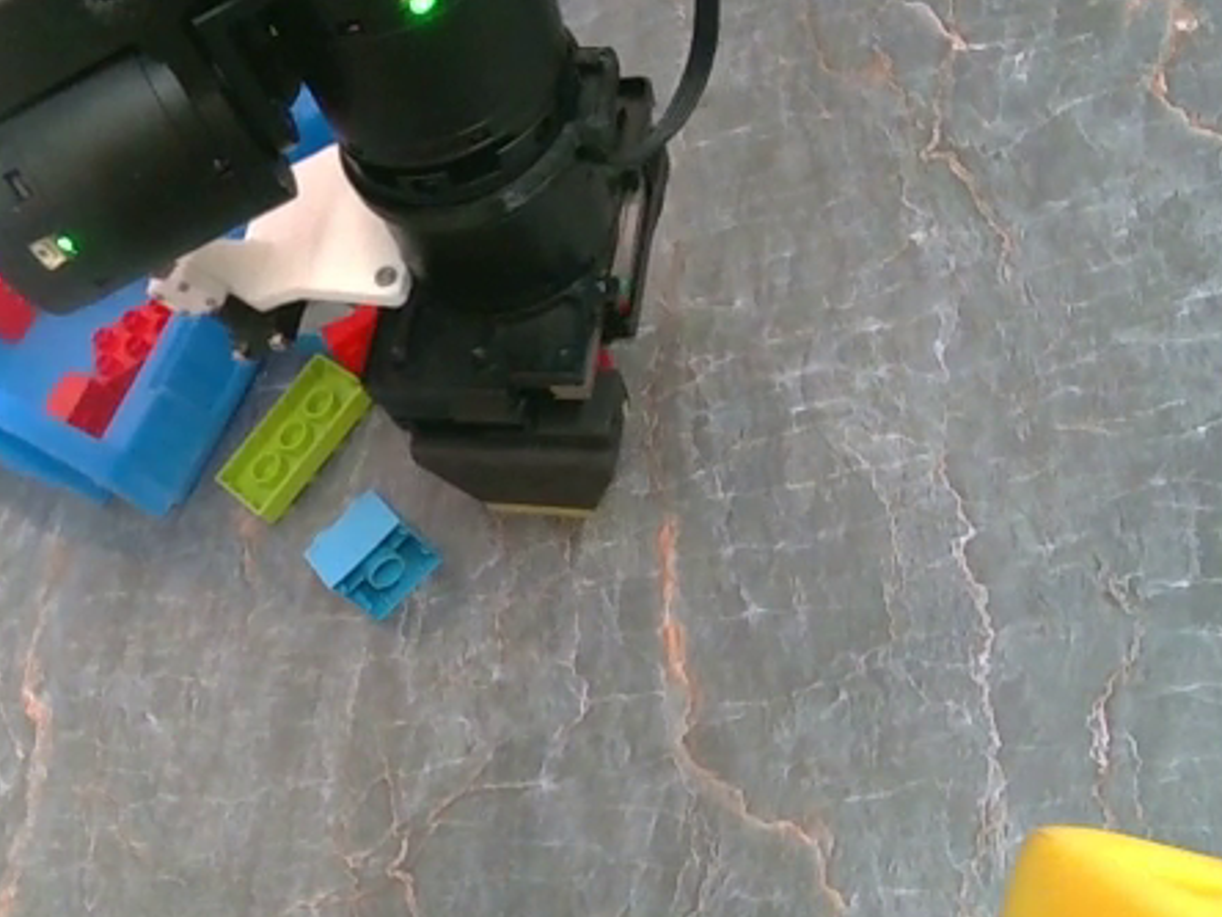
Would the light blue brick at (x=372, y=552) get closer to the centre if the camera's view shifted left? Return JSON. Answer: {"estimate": "yes"}
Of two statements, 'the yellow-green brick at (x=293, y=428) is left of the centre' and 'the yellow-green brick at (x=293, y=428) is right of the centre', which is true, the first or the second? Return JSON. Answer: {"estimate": "the first"}
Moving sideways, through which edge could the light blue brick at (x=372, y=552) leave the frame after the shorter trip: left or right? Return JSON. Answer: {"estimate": "left"}
